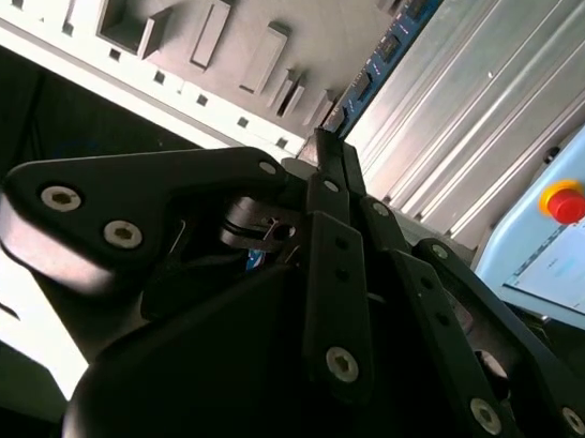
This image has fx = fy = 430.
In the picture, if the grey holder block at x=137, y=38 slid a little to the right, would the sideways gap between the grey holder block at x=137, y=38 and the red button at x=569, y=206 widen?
no
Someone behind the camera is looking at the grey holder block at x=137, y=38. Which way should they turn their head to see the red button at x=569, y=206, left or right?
right
